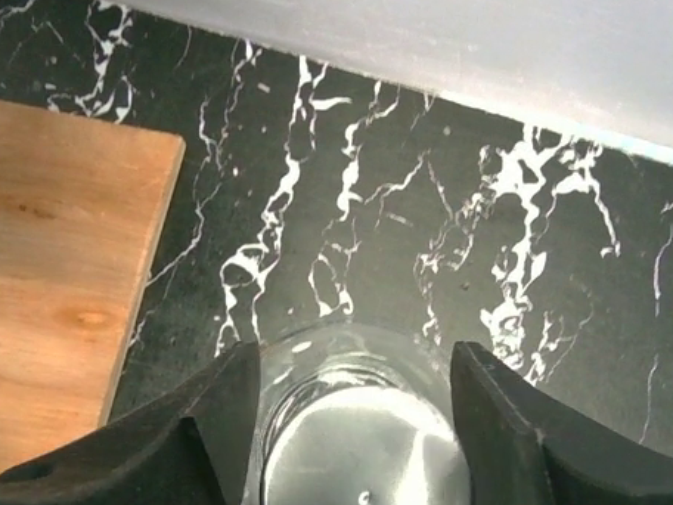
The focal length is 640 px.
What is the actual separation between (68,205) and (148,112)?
71mm

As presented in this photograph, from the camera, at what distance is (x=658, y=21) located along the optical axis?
285mm

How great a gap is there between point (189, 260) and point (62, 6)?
17.9 cm

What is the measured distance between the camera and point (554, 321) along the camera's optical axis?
1.128ft

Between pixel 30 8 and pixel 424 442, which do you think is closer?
pixel 424 442

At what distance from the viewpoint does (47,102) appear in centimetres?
37.8

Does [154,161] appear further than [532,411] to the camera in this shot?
Yes

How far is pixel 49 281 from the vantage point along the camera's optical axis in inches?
13.31

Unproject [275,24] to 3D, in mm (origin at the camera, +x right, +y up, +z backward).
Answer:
(-35, 133, -378)

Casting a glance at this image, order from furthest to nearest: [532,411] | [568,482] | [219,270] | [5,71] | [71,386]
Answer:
[5,71]
[219,270]
[71,386]
[532,411]
[568,482]

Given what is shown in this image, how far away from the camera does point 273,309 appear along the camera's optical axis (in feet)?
1.137

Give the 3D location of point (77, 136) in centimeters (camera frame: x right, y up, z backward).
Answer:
(-14.2, 6.4, -36.0)

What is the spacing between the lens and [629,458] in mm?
75

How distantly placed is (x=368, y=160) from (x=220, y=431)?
0.278 meters

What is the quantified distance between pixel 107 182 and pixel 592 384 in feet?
0.931

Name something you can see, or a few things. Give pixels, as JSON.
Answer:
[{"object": "clear round glass vessel", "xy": [363, 486]}]

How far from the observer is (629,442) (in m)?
0.084

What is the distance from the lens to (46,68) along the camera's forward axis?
0.384 metres
